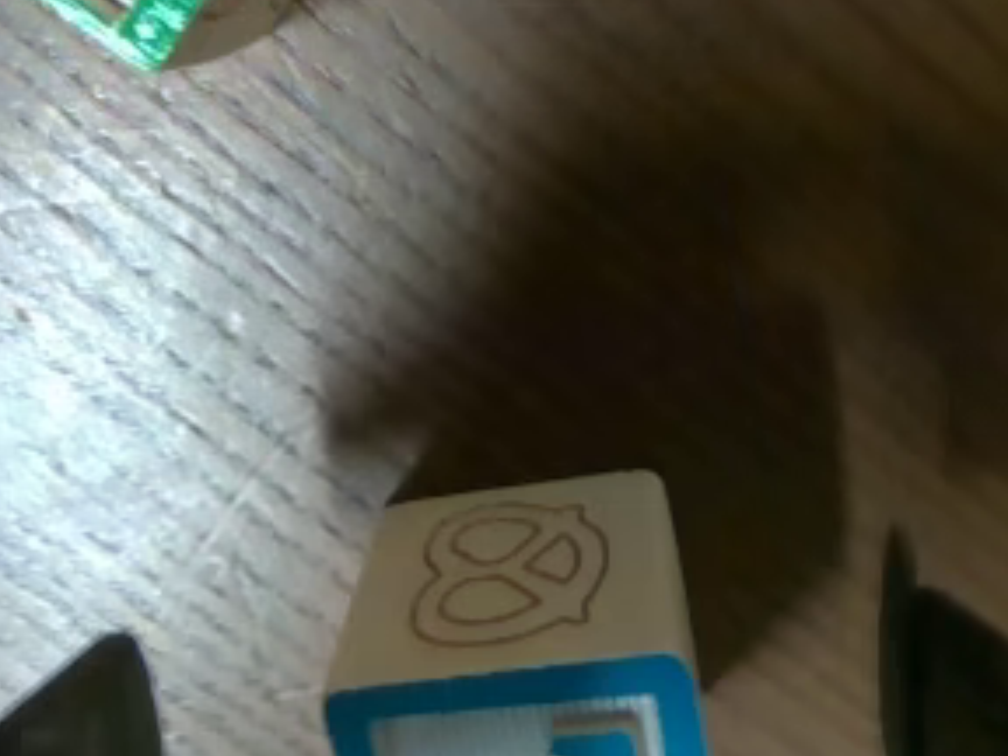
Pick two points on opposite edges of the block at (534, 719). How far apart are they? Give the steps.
Physical size ≈ 2.9 cm
Edge pixels: (338, 749), (698, 695)
Size in pixels = √((698 − 338)² + (749 − 695)²) = 364 px
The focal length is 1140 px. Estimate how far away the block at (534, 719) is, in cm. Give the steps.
Depth = focal length × physical size ÷ size in pixels = 1140 × 2.9 ÷ 364 = 9.1 cm
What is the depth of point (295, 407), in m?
0.116
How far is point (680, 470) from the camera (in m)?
0.115
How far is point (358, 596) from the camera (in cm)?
10.3
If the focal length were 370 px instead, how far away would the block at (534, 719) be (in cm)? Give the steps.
Depth = focal length × physical size ÷ size in pixels = 370 × 2.9 ÷ 364 = 2.9 cm
